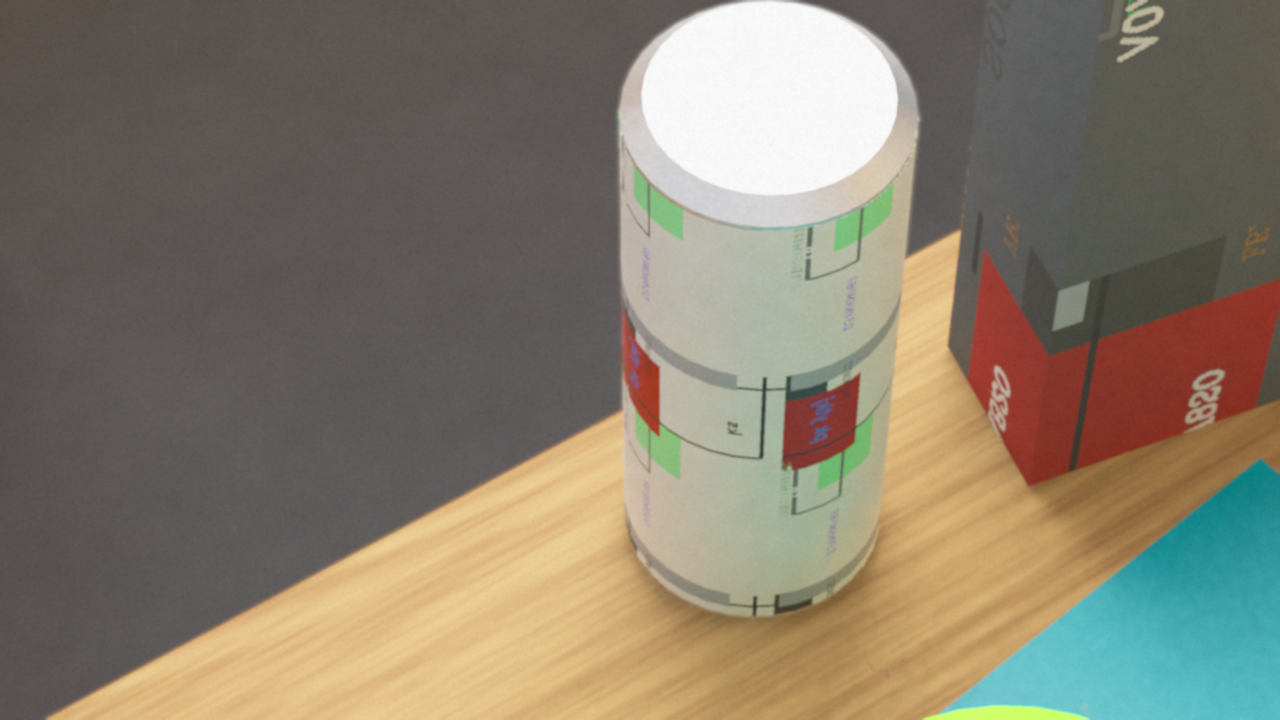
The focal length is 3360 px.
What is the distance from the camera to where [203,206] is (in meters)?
1.94

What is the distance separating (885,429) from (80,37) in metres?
1.43

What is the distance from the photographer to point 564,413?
6.068ft

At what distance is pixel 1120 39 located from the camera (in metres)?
0.60

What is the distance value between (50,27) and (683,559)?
4.652ft

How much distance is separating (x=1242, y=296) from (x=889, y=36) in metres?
1.35

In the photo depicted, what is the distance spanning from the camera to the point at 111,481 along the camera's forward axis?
5.982 ft

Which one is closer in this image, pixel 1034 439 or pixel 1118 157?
pixel 1118 157

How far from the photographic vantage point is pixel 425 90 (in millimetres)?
1991

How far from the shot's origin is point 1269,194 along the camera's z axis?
655 millimetres

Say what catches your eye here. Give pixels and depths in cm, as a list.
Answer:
- can (761, 301): 59.8 cm

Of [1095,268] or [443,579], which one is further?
[443,579]

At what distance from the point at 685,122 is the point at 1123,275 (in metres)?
0.11

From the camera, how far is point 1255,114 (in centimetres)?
63.1

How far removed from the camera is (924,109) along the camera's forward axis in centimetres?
198.1

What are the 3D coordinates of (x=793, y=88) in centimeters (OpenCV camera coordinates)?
(2.7, -4.8, 59.5)

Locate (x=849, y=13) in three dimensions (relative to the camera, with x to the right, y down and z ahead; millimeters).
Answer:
(126, -209, 2027)

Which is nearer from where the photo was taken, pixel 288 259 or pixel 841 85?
pixel 841 85
